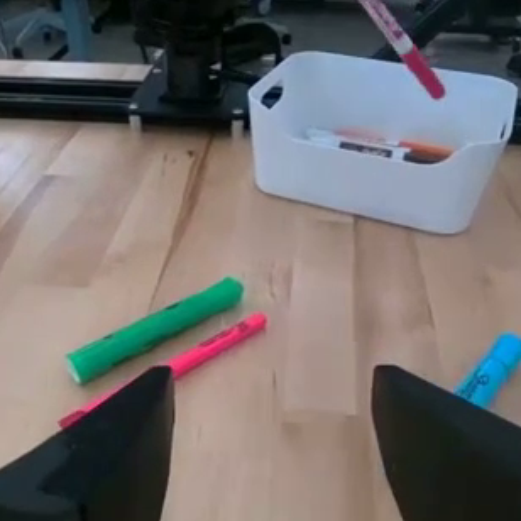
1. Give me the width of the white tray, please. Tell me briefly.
7.2 inches
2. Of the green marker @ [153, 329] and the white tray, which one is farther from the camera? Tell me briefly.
The more distant is the white tray.
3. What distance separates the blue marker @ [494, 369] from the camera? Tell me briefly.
The camera is 11.8 inches from the blue marker @ [494, 369].
